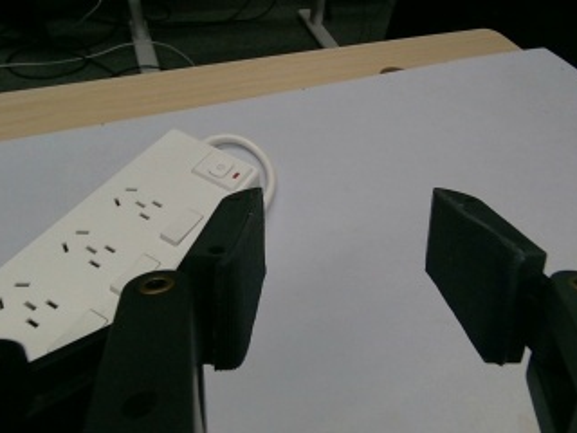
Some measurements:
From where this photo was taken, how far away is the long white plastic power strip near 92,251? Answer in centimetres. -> The depth is 25.7 centimetres.
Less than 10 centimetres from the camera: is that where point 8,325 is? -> no
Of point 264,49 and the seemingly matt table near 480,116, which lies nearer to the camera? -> It looks like the seemingly matt table near 480,116 is nearer.
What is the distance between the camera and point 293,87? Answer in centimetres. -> 45.9 centimetres or so.
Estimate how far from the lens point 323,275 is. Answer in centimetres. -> Depth: 28.2 centimetres.
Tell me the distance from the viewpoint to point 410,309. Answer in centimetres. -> 26.9 centimetres or so.
